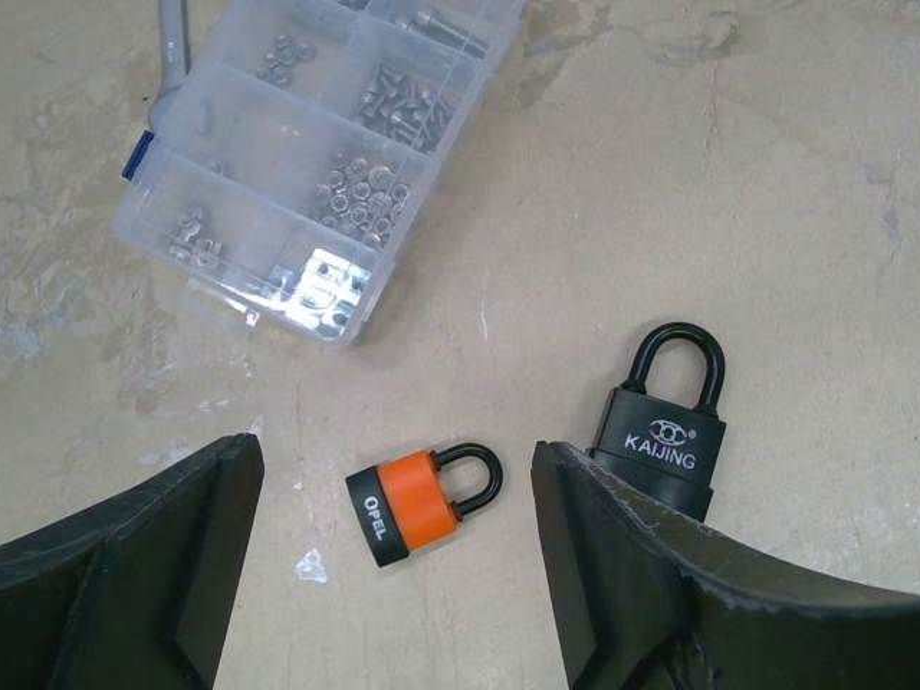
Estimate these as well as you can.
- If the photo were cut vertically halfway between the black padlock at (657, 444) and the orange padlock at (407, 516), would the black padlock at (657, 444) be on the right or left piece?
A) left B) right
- B)
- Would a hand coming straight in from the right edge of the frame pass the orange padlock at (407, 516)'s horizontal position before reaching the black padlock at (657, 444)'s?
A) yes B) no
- B)
